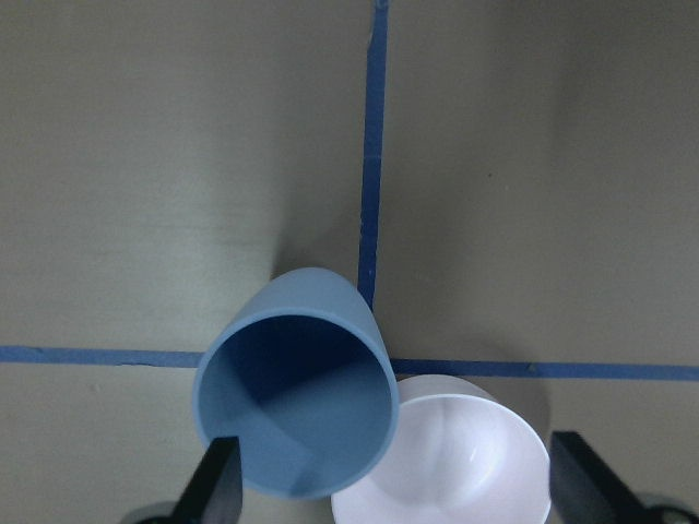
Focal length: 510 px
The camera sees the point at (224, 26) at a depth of 25.0cm.
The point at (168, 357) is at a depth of 30.2cm.
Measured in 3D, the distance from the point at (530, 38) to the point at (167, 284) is 23.2cm.
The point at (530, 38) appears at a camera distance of 25.4cm.
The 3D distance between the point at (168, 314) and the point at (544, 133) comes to 23.0cm.
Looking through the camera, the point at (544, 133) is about 26.9cm away.
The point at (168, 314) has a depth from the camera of 29.4cm.
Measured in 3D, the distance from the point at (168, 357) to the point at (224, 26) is 18.6cm.
